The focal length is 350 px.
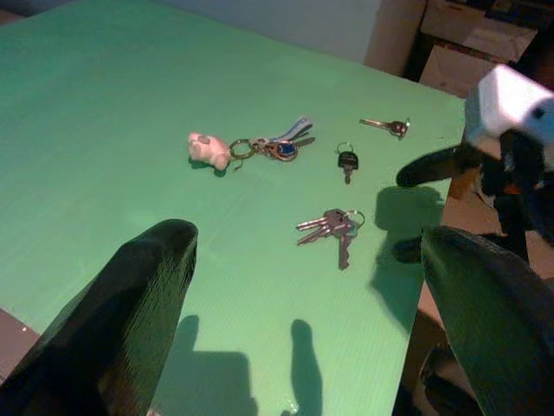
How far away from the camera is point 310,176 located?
1.135 feet

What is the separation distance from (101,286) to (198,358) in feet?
0.621

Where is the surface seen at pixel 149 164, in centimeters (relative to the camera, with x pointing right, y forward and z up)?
(-12.3, 33.5, 4.4)

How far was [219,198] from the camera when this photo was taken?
0.318 m

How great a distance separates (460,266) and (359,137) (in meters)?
0.324

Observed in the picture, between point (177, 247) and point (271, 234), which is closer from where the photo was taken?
point (177, 247)

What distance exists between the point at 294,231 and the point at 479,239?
0.221m

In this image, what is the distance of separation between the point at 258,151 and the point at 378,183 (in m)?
0.125

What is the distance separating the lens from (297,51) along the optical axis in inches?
19.80

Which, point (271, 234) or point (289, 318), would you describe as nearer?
point (289, 318)

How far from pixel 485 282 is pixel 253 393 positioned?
0.191 m

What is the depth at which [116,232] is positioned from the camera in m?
0.286

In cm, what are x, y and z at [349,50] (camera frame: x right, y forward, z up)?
(9.7, 48.5, 22.1)

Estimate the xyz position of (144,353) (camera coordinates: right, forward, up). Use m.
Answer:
(-0.027, 0.070, -0.028)

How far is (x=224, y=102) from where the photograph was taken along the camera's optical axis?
16.03 inches

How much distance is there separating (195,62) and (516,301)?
47.1cm

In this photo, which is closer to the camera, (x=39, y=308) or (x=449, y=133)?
(x=39, y=308)

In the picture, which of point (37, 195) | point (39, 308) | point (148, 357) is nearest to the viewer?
point (148, 357)

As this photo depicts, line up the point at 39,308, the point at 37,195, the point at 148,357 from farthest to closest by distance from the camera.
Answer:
the point at 37,195 → the point at 39,308 → the point at 148,357

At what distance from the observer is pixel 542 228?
6.48 inches

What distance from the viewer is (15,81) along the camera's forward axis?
0.401 meters

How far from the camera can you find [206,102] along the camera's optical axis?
0.404m

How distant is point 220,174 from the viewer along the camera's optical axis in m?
0.335
